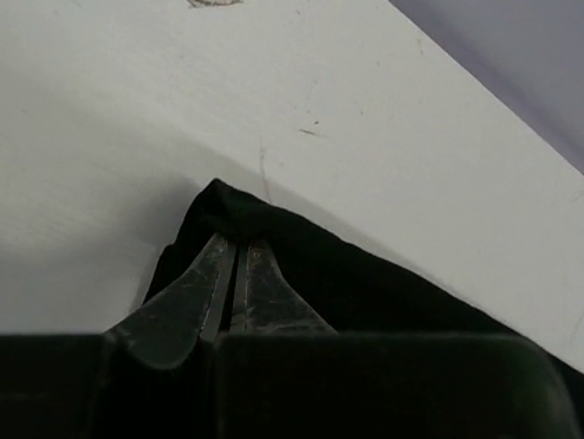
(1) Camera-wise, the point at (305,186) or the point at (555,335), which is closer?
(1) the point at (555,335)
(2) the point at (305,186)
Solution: 2
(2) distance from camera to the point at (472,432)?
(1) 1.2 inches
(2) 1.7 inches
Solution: 1
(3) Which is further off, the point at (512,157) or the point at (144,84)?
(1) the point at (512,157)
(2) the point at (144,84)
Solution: 1
